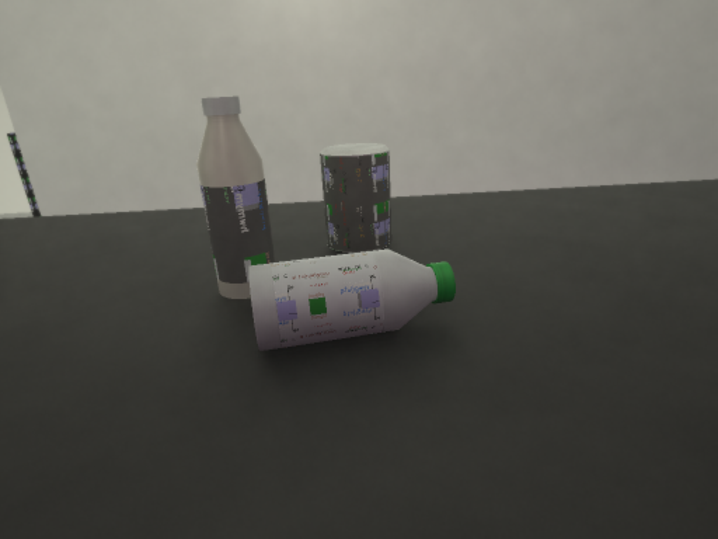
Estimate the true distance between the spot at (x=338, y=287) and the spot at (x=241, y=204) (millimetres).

130

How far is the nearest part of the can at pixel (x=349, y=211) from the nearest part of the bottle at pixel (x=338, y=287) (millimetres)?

130

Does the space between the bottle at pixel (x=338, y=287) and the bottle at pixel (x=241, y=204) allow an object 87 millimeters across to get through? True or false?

false

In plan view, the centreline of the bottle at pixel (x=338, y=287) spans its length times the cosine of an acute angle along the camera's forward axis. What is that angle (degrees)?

79

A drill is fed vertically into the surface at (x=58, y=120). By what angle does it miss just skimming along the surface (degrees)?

0

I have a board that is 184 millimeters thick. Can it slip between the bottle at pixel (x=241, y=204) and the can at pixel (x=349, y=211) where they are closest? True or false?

false

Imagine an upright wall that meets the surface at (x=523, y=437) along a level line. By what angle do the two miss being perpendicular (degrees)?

0

